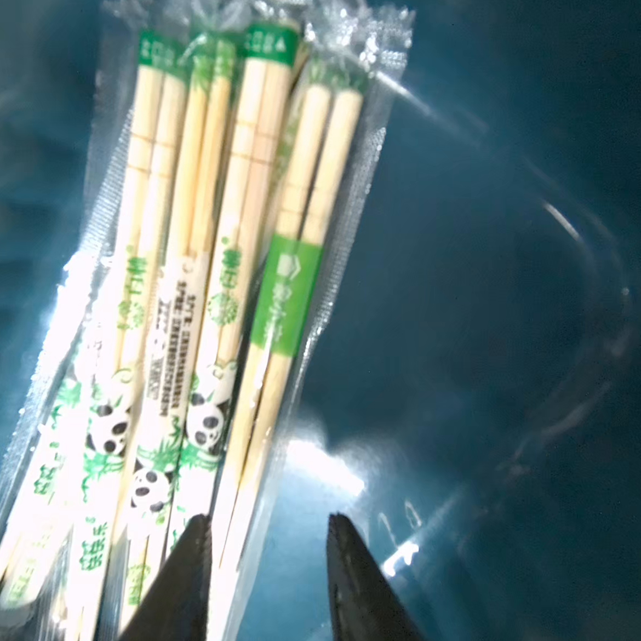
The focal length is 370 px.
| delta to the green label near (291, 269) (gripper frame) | 5 mm right; 59 mm up; 19 mm forward |
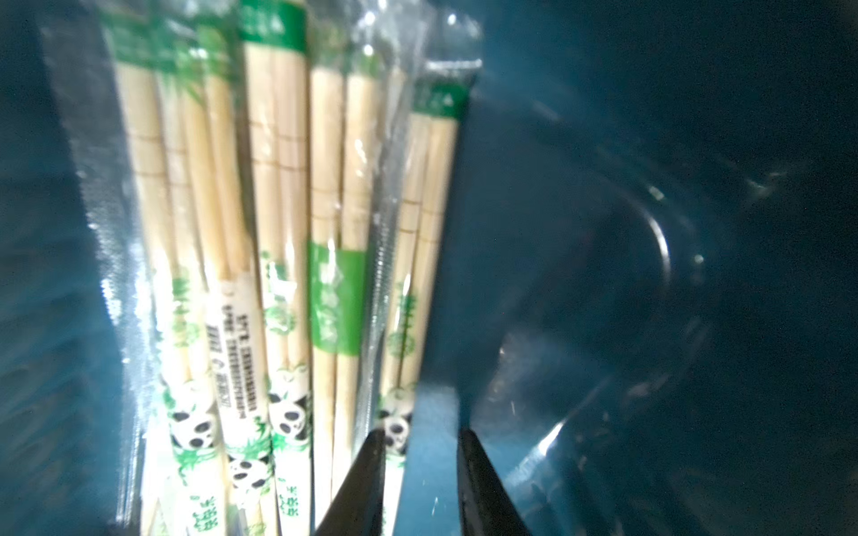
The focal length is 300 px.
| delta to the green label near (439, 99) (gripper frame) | 3 mm right; 89 mm up; 1 mm forward |
